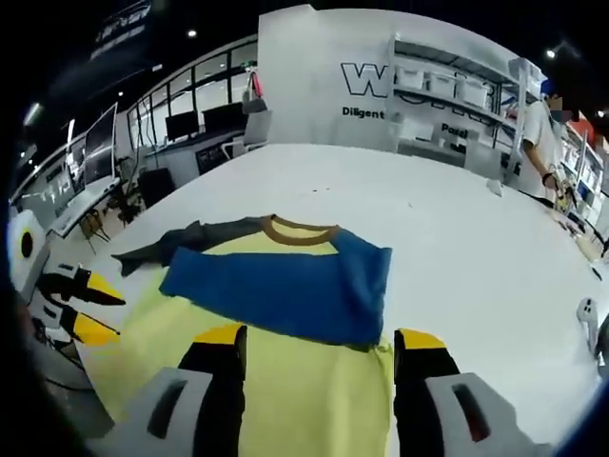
From the viewpoint of this shot, is the spot at pixel x=446, y=259 under 0.1 metres away? Nope.
The spot at pixel x=287, y=233 — depth? Reply in plain English. Its depth is about 0.333 metres.
the depth at the spot at pixel x=280, y=322? Reply in plain English. Looks like 0.203 metres.
the depth at the spot at pixel x=378, y=336? Reply in plain English. Estimated at 0.175 metres.
How far does the spot at pixel x=393, y=185 lie from the point of view of this shot? Reply in plain English. Somewhere near 0.526 metres.
From the camera's point of view, is the spot at pixel x=385, y=277 more than 0.5 metres away? Nope.
Camera-to-spot at pixel x=209, y=97 range? Reply in plain English. 2.835 metres, roughly.
Distance between the spot at pixel x=280, y=322 and the spot at pixel x=446, y=259 please
Reply in plain English. Looks like 0.273 metres.
